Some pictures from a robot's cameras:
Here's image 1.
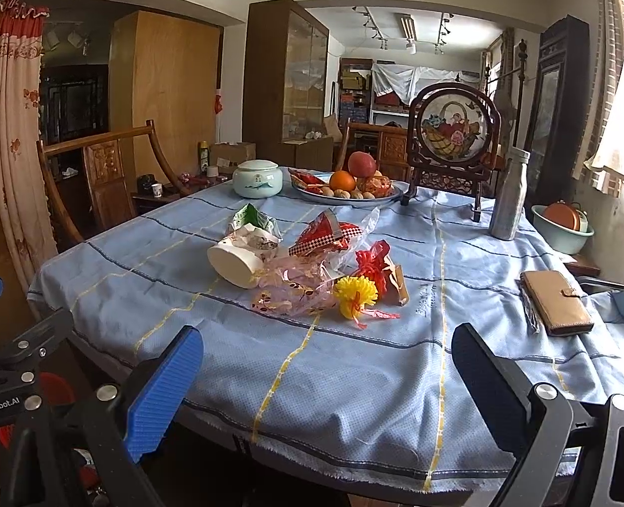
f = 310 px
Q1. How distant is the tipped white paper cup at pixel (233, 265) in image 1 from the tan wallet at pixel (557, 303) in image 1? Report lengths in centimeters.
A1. Around 47.6 cm.

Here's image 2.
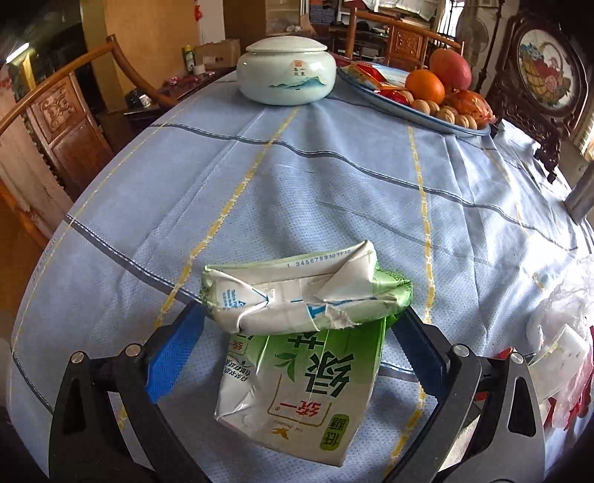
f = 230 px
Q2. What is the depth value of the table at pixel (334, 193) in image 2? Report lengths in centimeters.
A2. Around 17.3 cm.

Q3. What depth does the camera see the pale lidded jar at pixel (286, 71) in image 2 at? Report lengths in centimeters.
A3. Around 21.2 cm.

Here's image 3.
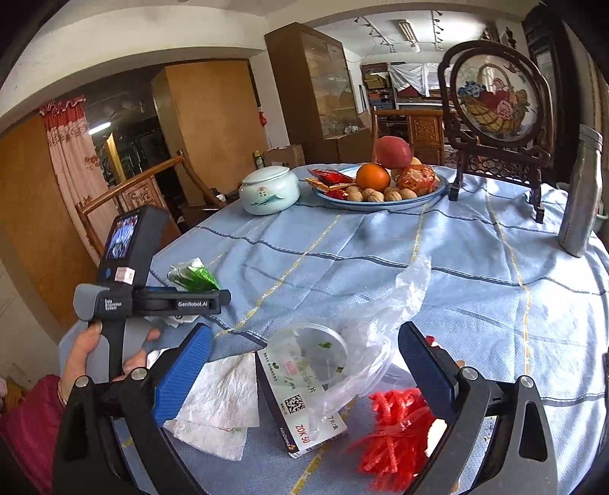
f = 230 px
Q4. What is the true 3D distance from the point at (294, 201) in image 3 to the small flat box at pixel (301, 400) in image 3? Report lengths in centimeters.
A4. Around 42.1 cm.

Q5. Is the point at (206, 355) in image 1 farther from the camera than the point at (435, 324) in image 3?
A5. Yes.

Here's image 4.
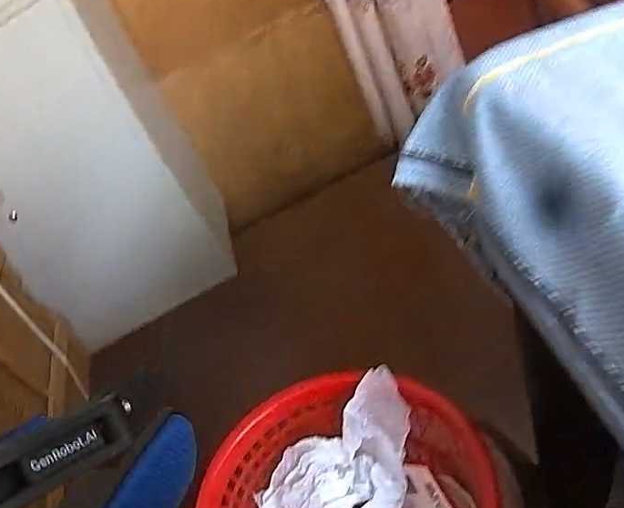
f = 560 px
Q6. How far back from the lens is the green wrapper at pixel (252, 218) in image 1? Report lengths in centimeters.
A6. Around 48.4 cm.

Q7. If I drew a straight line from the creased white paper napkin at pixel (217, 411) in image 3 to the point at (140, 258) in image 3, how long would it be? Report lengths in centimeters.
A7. Around 14.1 cm.

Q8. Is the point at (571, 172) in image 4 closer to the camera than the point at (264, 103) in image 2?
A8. Yes.

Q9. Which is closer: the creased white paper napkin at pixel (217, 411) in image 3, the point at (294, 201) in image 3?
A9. The creased white paper napkin at pixel (217, 411) in image 3.

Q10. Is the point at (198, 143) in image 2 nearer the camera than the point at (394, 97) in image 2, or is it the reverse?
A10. The point at (198, 143) in image 2.

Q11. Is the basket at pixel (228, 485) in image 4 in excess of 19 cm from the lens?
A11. Yes.

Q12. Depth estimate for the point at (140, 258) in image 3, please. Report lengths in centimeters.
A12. Around 15.6 cm.

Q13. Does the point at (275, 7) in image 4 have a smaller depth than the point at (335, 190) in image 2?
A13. No.

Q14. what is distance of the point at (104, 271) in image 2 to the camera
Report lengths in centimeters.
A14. Around 12.6 cm.

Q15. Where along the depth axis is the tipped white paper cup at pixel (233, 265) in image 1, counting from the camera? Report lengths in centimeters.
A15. Around 39.9 cm.

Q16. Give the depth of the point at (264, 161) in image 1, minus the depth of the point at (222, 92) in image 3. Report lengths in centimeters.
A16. -96.5 cm.

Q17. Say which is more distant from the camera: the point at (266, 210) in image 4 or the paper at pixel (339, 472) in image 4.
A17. The point at (266, 210) in image 4.

